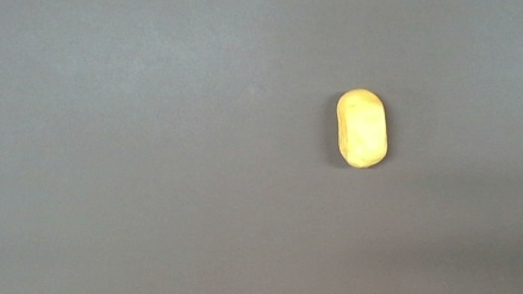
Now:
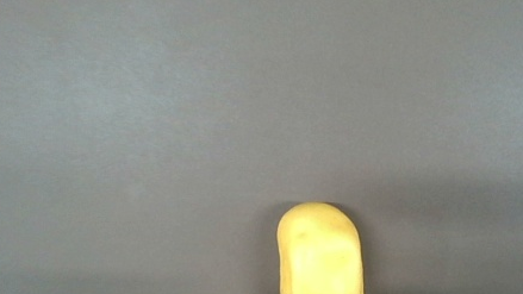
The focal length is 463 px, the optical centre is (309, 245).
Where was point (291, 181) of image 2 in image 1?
[344, 80]
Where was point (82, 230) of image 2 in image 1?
[222, 114]
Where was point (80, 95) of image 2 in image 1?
[221, 33]
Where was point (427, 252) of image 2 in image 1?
[424, 121]
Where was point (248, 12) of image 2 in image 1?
out of view
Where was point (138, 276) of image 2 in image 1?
[254, 141]
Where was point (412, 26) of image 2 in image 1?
out of view
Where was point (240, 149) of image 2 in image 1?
[314, 61]
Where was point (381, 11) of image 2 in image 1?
out of view
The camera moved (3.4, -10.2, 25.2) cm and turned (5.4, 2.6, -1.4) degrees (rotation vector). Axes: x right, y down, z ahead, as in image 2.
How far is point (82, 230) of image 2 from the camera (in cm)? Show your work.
Match in image 1: (222, 114)
Lens distortion: small
With the camera's turn undone = (222, 114) rotated by (-5.4, -2.6, 1.4) degrees = (205, 157)
Parallax in x = 205 - 82 = 123 px
Pixels from centre = 205 - 309 = -104 px
Depth = (focal length * move right - pixels from centre * move ahead) / parallax = (463 * 3.4 - (-104) * 25.2) / 123 = (1574.2 - (-2620.8)) / 123 = 4195 / 123 = 34.1 cm
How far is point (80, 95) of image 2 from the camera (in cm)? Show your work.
Match in image 1: (221, 33)
Lens distortion: small
With the camera's turn undone = (221, 33) rotated by (-5.4, -2.6, 1.4) degrees = (207, 80)
Parallax in x = 207 - 80 = 127 px
Pixels from centre = 207 - 309 = -102 px
Depth = (focal length * move right - pixels from centre * move ahead) / parallax = (463 * 3.4 - (-102) * 25.2) / 127 = (1574.2 - (-2570.4)) / 127 = 4144.6 / 127 = 32.6 cm
